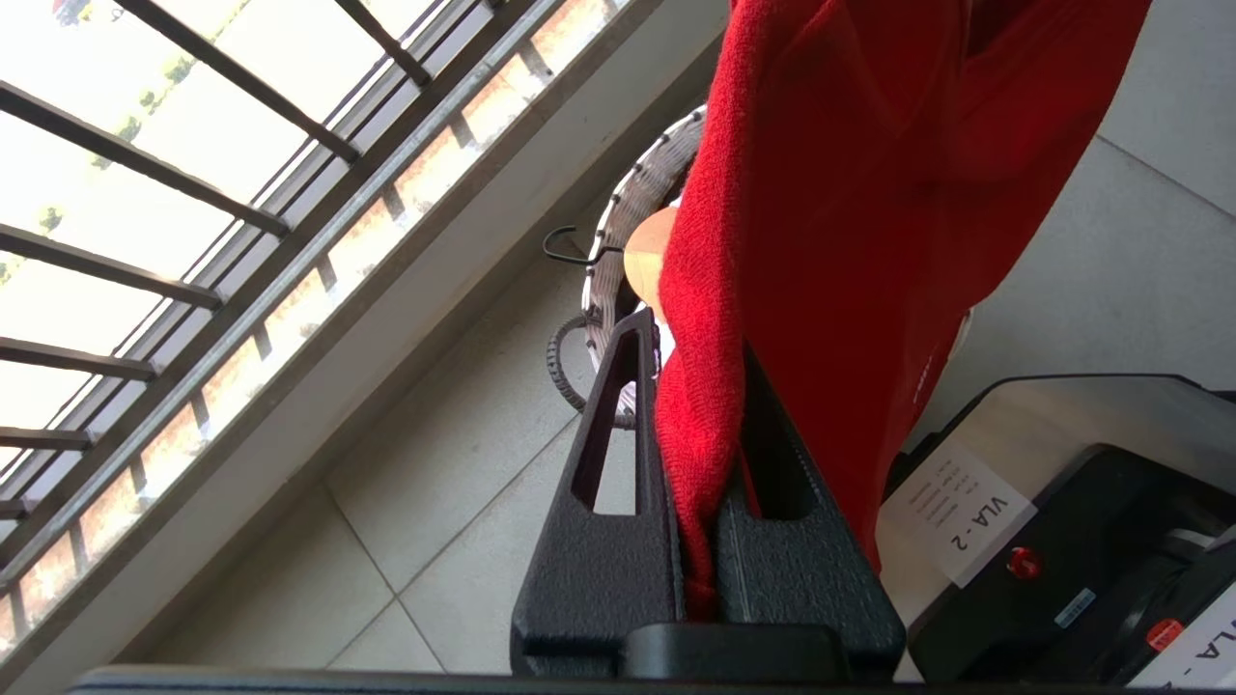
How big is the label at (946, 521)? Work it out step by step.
True size ≈ 9.8 cm
Edges: (921, 549), (993, 472)
Apparent size = sqrt((993 - 921)^2 + (549 - 472)^2) = 105 px
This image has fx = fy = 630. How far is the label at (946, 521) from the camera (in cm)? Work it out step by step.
Distance from the camera = focal length * true size / apparent size = 630 * 9.8 / 105 = 58.8 cm
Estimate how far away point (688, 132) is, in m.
0.648
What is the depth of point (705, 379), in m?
0.080
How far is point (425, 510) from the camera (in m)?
1.023
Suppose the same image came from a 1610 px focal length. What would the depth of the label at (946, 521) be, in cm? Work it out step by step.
Distance from the camera = focal length * true size / apparent size = 1610 * 9.8 / 105 = 150.3 cm
